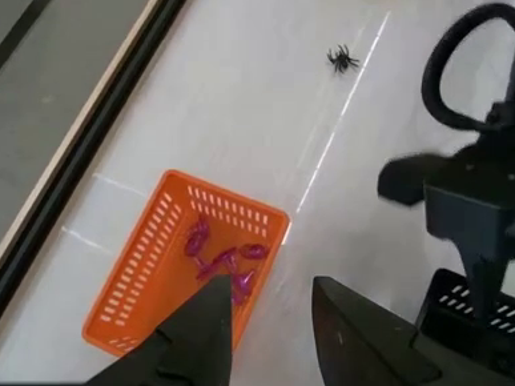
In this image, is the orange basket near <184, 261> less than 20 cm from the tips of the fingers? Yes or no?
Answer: No
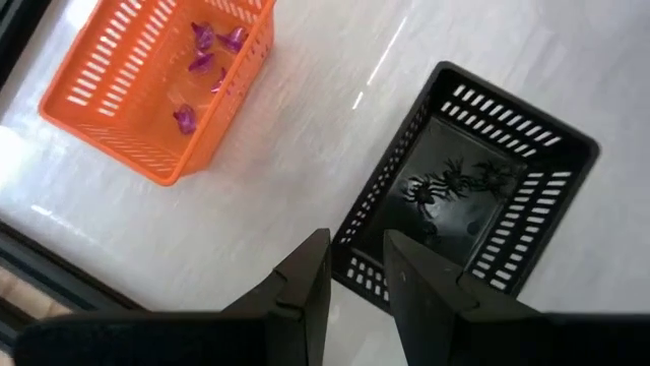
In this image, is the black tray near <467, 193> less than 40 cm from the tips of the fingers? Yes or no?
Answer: Yes
